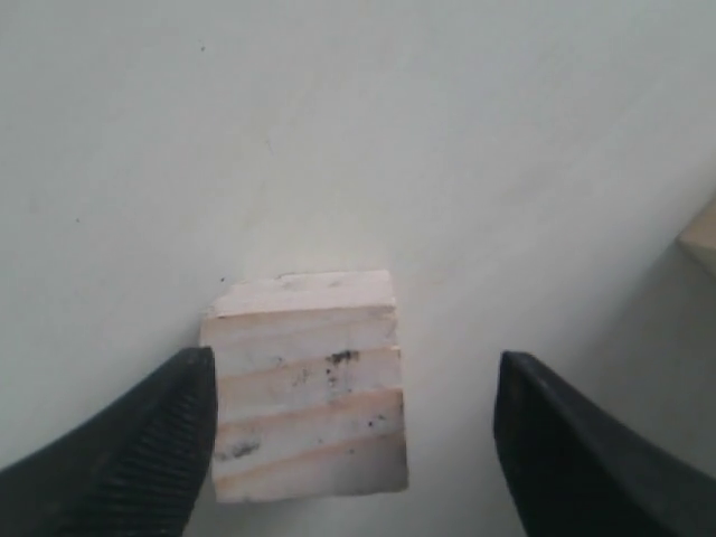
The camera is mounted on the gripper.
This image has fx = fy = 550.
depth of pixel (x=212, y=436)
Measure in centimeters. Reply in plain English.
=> The camera is separated from pixel (x=212, y=436) by 11.7 cm.
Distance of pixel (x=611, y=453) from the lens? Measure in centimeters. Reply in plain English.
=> Measured from the camera, pixel (x=611, y=453) is 7.9 cm away.
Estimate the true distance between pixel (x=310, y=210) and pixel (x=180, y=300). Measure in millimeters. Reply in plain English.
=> A string stretched from pixel (x=310, y=210) to pixel (x=180, y=300) would measure 53 mm.
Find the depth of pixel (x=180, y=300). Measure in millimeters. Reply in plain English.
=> The range from the camera to pixel (x=180, y=300) is 184 mm.
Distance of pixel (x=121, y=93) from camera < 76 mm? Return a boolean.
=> false
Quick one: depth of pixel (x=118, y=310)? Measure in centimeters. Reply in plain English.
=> Measured from the camera, pixel (x=118, y=310) is 18.5 cm away.
